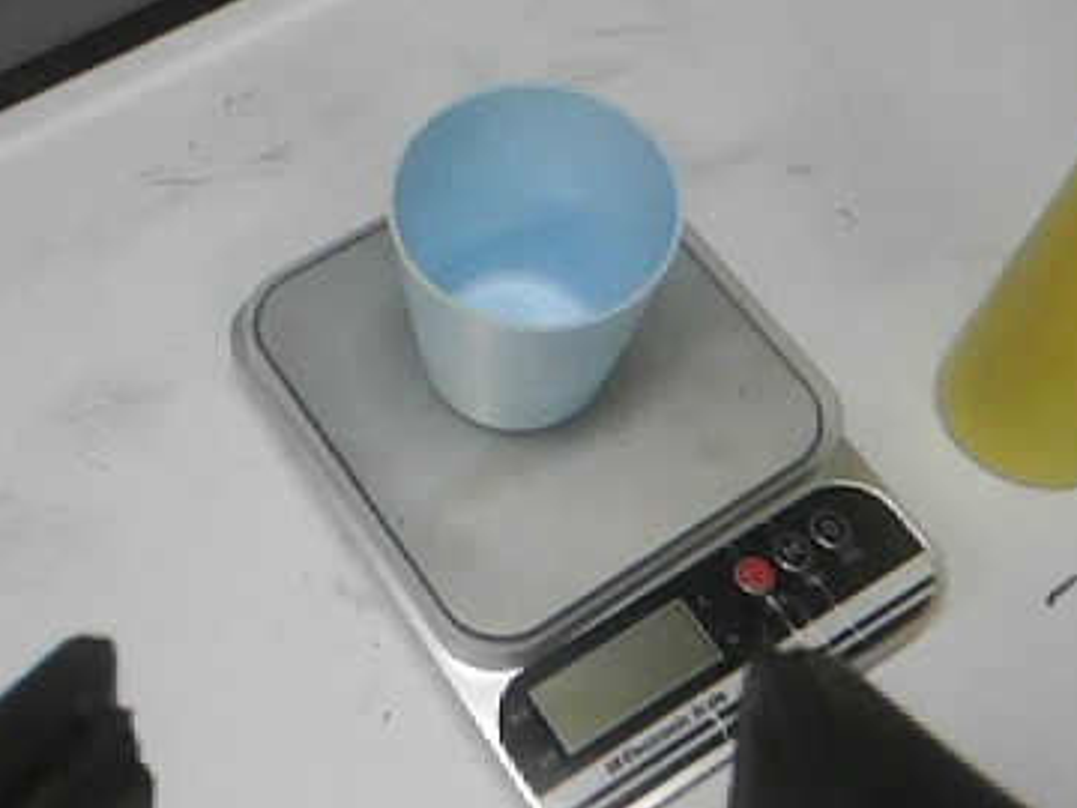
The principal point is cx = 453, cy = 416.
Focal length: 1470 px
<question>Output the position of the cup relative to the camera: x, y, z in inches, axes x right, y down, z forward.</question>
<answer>0.9, -2.4, 16.0</answer>
